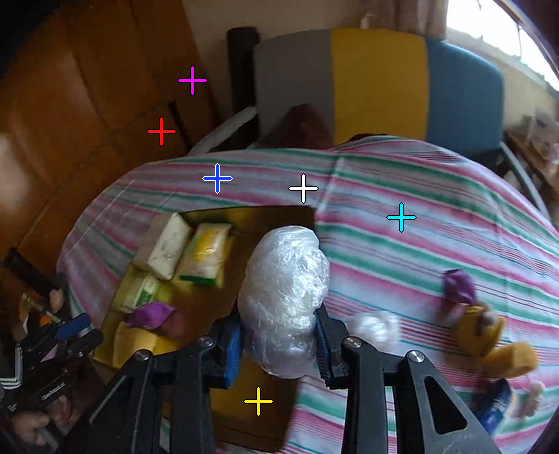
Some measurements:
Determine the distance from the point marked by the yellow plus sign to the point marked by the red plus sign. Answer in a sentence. My estimate is 50 inches.
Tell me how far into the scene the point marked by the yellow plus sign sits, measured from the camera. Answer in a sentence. The camera is 7 inches from the point marked by the yellow plus sign.
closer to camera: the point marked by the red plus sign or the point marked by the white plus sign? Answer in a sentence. The point marked by the white plus sign is nearer the lens.
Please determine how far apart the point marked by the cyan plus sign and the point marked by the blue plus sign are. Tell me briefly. Looks like 16 inches.
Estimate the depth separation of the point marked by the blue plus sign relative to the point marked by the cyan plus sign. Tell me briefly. by 7 inches
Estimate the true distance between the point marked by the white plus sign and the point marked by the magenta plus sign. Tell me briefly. 49 inches or so.
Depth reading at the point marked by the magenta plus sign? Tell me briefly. 38 inches or so.
